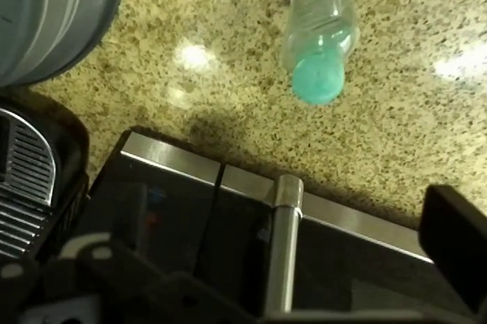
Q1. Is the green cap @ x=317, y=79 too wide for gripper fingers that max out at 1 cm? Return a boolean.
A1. True

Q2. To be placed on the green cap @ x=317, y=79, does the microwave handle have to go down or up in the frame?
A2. Up.

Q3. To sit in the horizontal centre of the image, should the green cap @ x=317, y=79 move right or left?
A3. Left.

